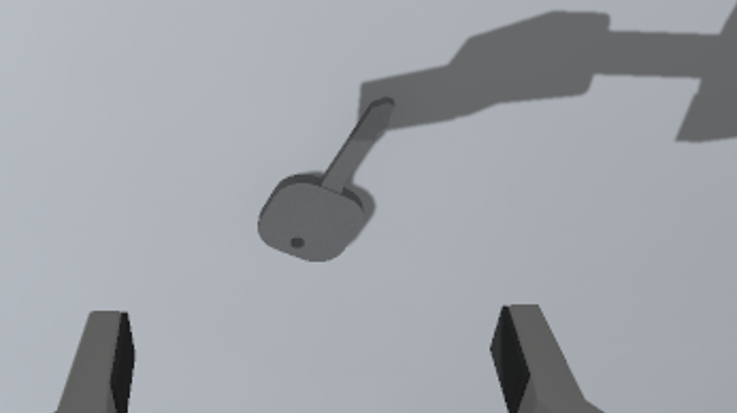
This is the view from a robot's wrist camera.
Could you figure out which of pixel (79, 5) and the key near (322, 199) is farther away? the key near (322, 199)
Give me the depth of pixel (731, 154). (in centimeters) roughly 20.0 centimeters
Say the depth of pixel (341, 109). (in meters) roughly 0.184 meters
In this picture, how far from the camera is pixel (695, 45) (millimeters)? roughly 180 millimeters
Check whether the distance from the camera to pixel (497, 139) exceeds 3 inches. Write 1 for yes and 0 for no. 1
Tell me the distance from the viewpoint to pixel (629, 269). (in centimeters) roughly 22.4 centimeters
